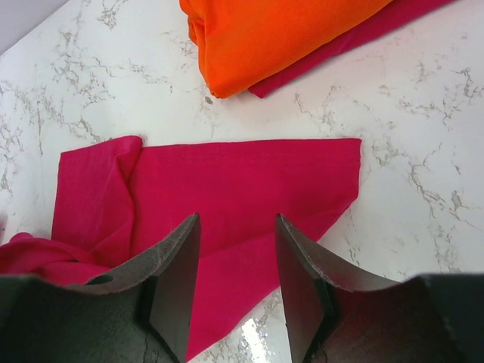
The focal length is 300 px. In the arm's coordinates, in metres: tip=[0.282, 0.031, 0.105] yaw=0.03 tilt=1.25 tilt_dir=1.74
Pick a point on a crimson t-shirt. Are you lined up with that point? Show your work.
Crimson t-shirt: at (226, 181)
Spot straight below the gripper: (285, 247)
Gap right in the picture ≈ -0.049 m
Gap up in the picture ≈ 0.061 m
Picture right, in the arm's axes = (cos(yaw), sin(yaw)) = (cos(0.03), sin(0.03)) = (1.000, 0.030)
Picture up, in the arm's axes = (-sin(yaw), cos(yaw)) = (-0.030, 1.000)
Move = gap right × picture right + gap up × picture up = -0.049 × (1.000, 0.030) + 0.061 × (-0.030, 1.000) = (-0.051, 0.060) m
Target = tip + move = (0.282, 0.031) + (-0.051, 0.060) = (0.231, 0.091) m
Distance to move = √((-0.051)² + 0.060²) = 0.079 m
Lined up (within 0.02 m)? 0.079 ≥ 0.02, so no
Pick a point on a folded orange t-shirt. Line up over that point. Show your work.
Folded orange t-shirt: at (280, 34)
Spot straight below the gripper: (285, 247)
Gap right in the picture ≈ 0.022 m
Gap up in the picture ≈ 0.152 m
Picture right, in the arm's axes = (cos(yaw), sin(yaw)) = (cos(0.03), sin(0.03)) = (1.000, 0.030)
Picture up, in the arm's axes = (-sin(yaw), cos(yaw)) = (-0.030, 1.000)
Move = gap right × picture right + gap up × picture up = 0.022 × (1.000, 0.030) + 0.152 × (-0.030, 1.000) = (0.017, 0.153) m
Target = tip + move = (0.282, 0.031) + (0.017, 0.153) = (0.299, 0.184) m
Distance to move = √(0.017² + 0.153²) = 0.154 m
Already lined up (within 0.02 m)? 0.154 ≥ 0.02, so no
